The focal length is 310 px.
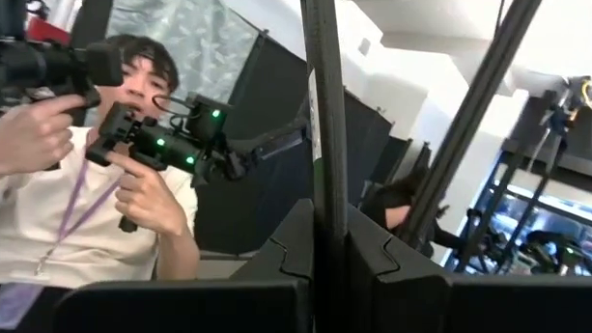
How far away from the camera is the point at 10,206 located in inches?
25.56

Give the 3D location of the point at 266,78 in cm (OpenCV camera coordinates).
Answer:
(-22.3, -65.6, 233.8)

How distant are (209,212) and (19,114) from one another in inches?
86.65

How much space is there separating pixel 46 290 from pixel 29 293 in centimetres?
2.7

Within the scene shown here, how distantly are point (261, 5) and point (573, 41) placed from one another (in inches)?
101.66

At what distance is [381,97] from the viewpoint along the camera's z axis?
147.97 inches

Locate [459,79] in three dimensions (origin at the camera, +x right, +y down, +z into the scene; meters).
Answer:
(1.960, -1.044, 3.727)

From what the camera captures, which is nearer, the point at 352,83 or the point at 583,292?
the point at 583,292

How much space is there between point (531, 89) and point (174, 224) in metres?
3.914

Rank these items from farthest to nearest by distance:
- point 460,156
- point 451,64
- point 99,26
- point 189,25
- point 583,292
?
1. point 451,64
2. point 189,25
3. point 99,26
4. point 460,156
5. point 583,292

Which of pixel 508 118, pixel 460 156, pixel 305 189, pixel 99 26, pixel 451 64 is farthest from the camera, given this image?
pixel 451 64

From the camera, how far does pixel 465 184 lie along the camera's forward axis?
10.751 ft

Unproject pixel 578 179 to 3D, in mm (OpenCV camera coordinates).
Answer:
(2539, 113, 2780)

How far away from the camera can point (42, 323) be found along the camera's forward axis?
57.7 centimetres

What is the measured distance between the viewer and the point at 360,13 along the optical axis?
352.8 cm

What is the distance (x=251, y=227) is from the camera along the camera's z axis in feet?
9.259

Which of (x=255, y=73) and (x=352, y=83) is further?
(x=352, y=83)

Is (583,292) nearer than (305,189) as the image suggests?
Yes

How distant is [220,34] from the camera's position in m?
2.064

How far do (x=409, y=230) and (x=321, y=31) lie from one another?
1.812 feet

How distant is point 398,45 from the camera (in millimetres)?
3696

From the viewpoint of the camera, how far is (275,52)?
2313 millimetres
